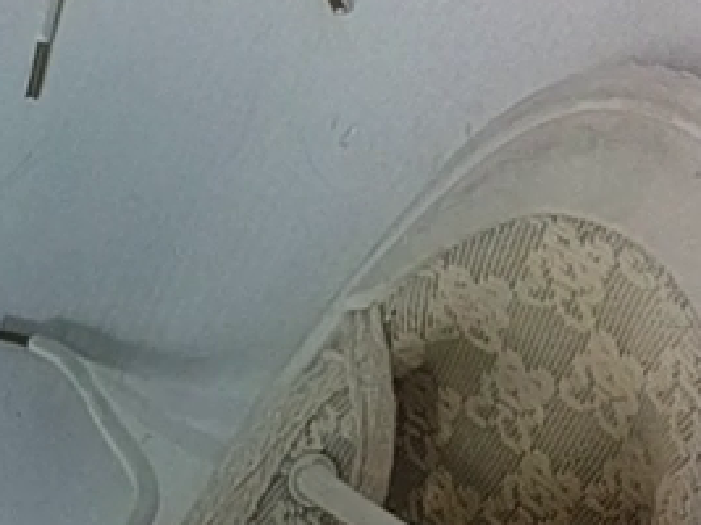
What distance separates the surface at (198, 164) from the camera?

23.0 centimetres

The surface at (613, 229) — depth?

13.0 centimetres

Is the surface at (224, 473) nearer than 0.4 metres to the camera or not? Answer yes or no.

yes

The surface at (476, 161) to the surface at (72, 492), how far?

15.1 centimetres

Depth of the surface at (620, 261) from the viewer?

13.0 centimetres

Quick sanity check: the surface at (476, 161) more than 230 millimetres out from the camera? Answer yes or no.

no

